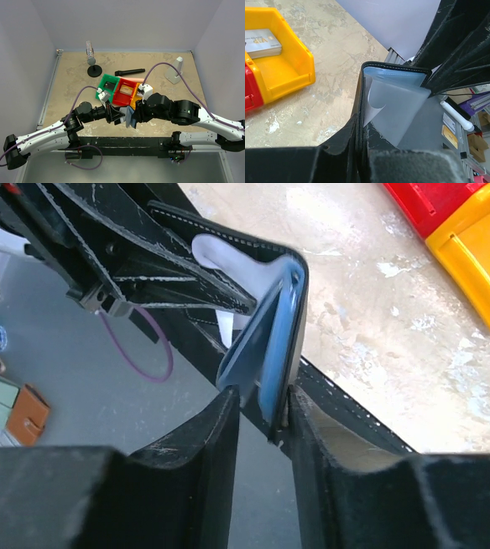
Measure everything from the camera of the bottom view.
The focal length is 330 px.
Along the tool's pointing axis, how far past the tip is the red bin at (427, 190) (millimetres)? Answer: 266 mm or so.
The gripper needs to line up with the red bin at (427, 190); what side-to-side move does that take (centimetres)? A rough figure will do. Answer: That's 17 cm right.
